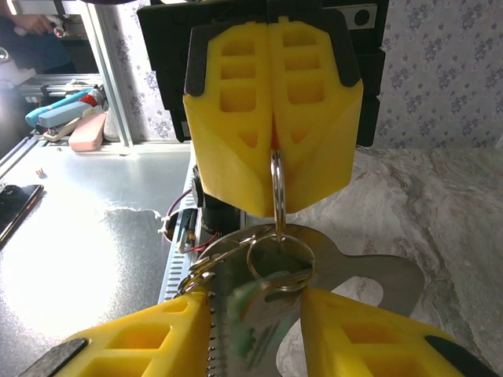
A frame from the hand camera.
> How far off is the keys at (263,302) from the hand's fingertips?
5 mm in a straight line.
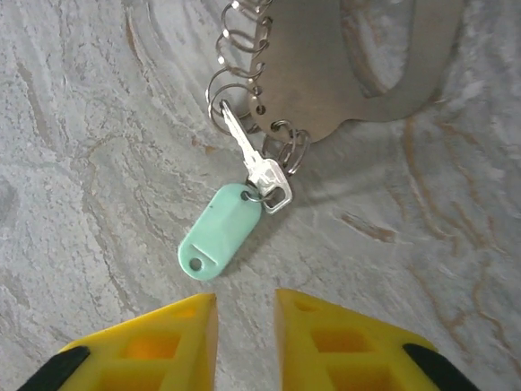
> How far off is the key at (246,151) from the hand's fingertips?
74 mm in a straight line.
